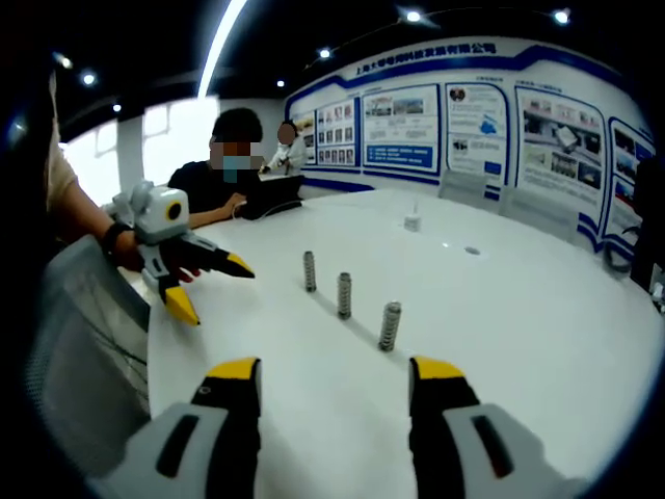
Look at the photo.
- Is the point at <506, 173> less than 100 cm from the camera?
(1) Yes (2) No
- 2
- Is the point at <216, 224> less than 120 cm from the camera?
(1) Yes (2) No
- 1
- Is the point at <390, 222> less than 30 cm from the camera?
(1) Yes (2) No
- 2
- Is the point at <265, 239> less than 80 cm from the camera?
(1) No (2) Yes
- 2
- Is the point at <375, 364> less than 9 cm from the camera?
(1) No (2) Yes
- 1
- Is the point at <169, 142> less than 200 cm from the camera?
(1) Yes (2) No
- 2
